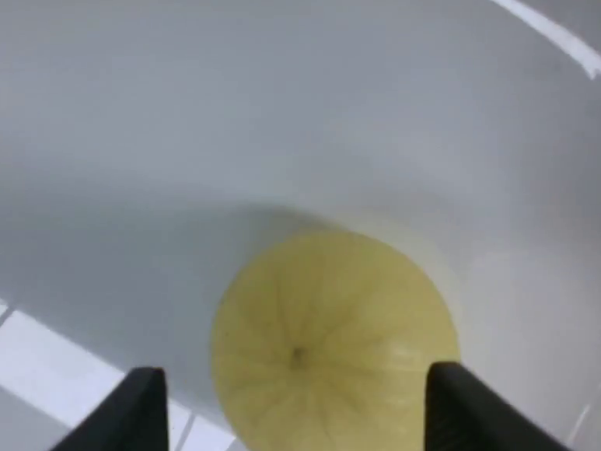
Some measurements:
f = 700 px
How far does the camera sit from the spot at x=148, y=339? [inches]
About 7.6 in
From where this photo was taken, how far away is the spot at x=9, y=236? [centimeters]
About 19.8 cm
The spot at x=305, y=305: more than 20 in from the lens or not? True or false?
False
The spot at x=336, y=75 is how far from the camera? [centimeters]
About 16.8 cm
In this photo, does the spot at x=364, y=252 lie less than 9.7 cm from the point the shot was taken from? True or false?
False
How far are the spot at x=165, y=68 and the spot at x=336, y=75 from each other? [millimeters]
About 43 mm
